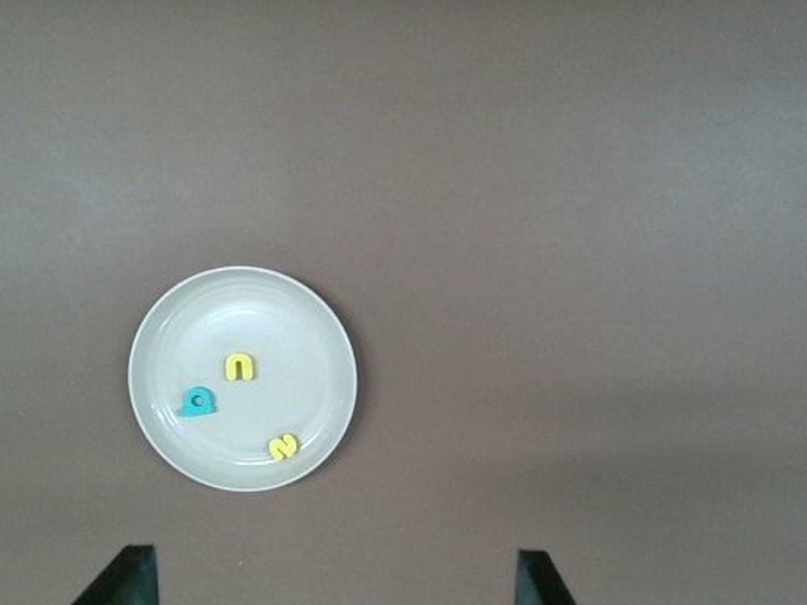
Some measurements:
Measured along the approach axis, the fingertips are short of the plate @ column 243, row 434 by thirty-nine centimetres.
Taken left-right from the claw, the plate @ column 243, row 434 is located eleven centimetres left.
